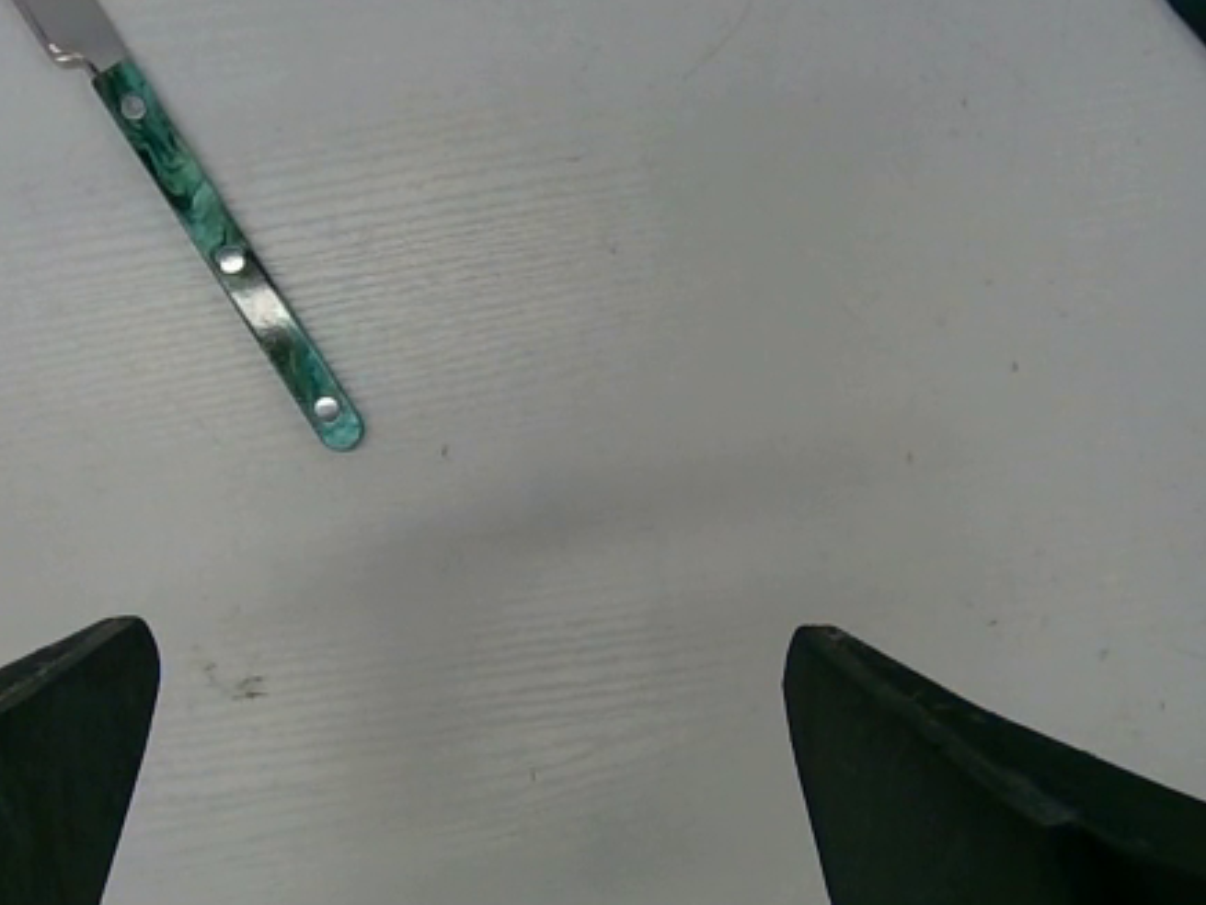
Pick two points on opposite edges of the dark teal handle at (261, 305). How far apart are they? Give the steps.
True span ≈ 11.4 cm
Opposite edges: (111, 69), (351, 446)
Span in the image = √((351 − 111)² + (446 − 69)²) = 447 px
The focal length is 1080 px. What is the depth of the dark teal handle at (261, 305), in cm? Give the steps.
Depth = focal length × true span ÷ span in the image = 1080 × 11.4 ÷ 447 = 27.5 cm
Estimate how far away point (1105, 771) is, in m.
0.090
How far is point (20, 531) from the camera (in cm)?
28.9
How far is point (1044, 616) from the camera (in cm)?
30.9
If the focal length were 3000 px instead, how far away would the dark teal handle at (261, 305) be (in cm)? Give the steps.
Depth = focal length × true span ÷ span in the image = 3000 × 11.4 ÷ 447 = 76.5 cm
